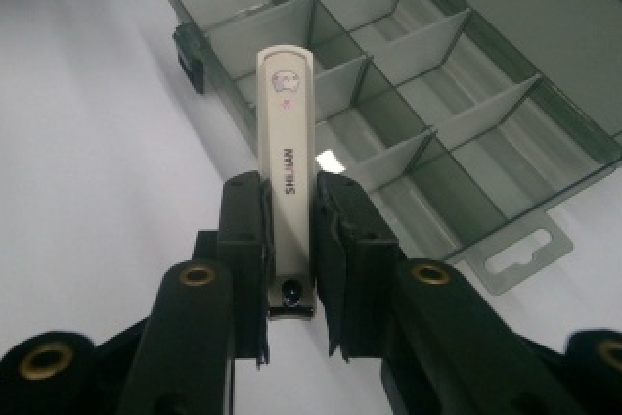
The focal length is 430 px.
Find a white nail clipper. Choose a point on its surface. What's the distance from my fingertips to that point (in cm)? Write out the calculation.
Where the fingertips would meet: at (284, 212), depth ≈ 11.2 cm
White nail clipper: at (284, 61), depth ≈ 9.3 cm
Forward = object depth - fingertip depth = 9.3 - 11.2 = -1.9 cm
Right of the fingertips ≈ -0.2 cm
Down from the fingertips ≈ -3.4 cm
Total distance = √(forward² + right² + down²) = √((-1.9)² + (-0.2)² + (-3.4)²) = 3.9 cm
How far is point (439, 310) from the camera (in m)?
0.06
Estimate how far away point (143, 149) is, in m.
0.23
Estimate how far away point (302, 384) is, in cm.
17.8
